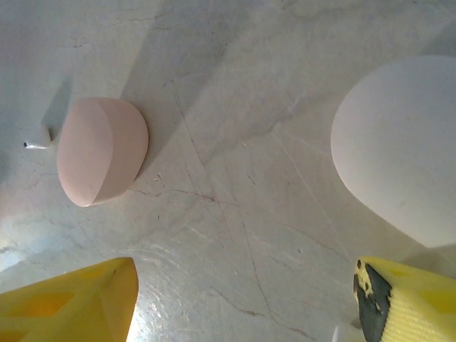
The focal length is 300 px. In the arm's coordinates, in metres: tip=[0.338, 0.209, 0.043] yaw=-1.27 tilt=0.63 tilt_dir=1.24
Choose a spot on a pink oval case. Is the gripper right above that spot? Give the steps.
Pink oval case: pixel (103, 159)
Going straight down, the gripper lands at: (284, 240)
Gap right in the image ~ -0.080 m
Gap up in the image ~ 0.031 m
Image right, in the arm's axes = (cos(yaw), sin(yaw)) = (cos(-1.27), sin(-1.27)) = (0.296, -0.955)
Image up, in the arm's axes = (-sin(yaw), cos(yaw)) = (0.955, 0.296)
Move = gap right * image right + gap up * image up = -0.080 * (0.296, -0.955) + 0.031 * (0.955, 0.296) = (0.006, 0.086) m
Target = tip + move = (0.338, 0.209) + (0.006, 0.086) = (0.344, 0.295) m
Length of the move = sqrt(0.006**2 + 0.086**2) = 0.086 m
Lined up (within 0.02 m)? 0.086 >= 0.02, so no
